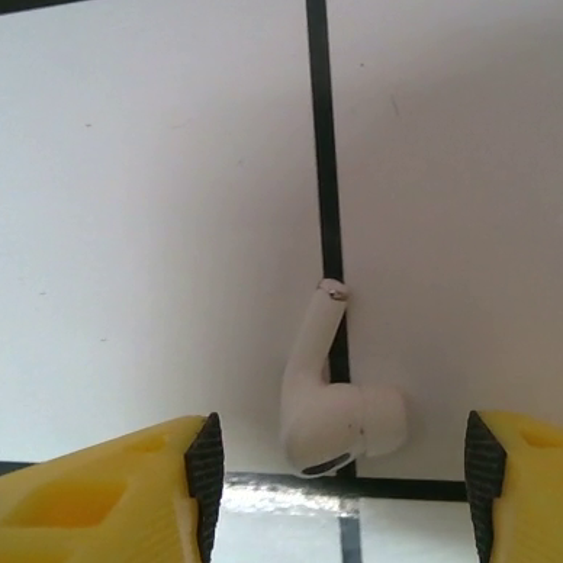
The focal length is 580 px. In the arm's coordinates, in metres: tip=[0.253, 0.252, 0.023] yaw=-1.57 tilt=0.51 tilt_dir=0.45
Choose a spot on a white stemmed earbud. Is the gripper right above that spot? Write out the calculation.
White stemmed earbud: at (334, 404)
Spot straight below the gripper: (356, 422)
Error right in the image ≈ -0.004 m
Error up in the image ≈ 0.003 m
Image right, in the arm's axes = (cos(yaw), sin(yaw)) = (cos(-1.57), sin(-1.57)) = (0.001, -1.000)
Image up, in the arm's axes = (-sin(yaw), cos(yaw)) = (1.000, 0.001)
Move = error right × image right + error up × image up = -0.004 × (0.001, -1.000) + 0.003 × (1.000, 0.001) = (0.003, 0.004) m
Target = tip + move = (0.253, 0.252) + (0.003, 0.004) = (0.256, 0.256) m
Distance to move = √(0.003² + 0.004²) = 0.005 m
Lined up (within 0.02 m)? 0.005 < 0.02, so yes
